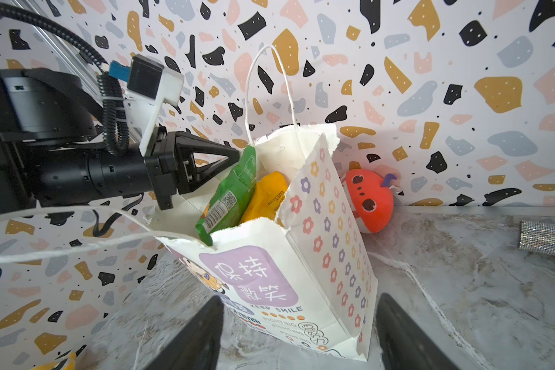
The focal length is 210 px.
Measured from the gripper's fingertips, which is farther: the green packet or the bag near (289, 273)?
Answer:
green packet
If the robot's other arm moved the glittery silver tube into line with this gripper, toward which side of the image would it move it?
Answer:
left
If the gripper moves 10 cm straight forward, do its fingertips overshoot the position level with the glittery silver tube? Return a boolean.
Answer:
false
